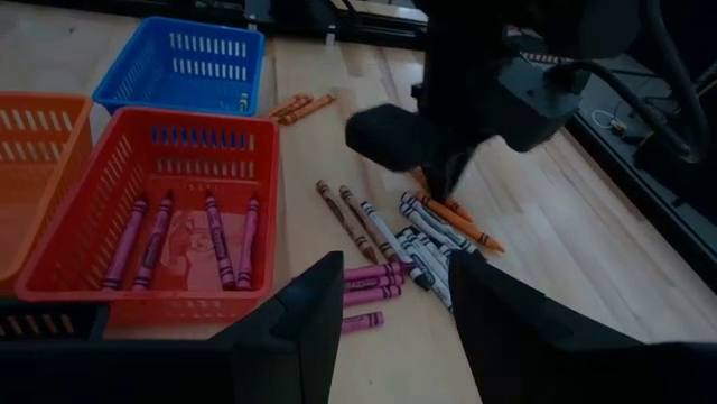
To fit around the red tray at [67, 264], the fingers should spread 11 cm.
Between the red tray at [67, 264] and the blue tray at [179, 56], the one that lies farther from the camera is the blue tray.
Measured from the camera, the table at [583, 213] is 38 cm away.
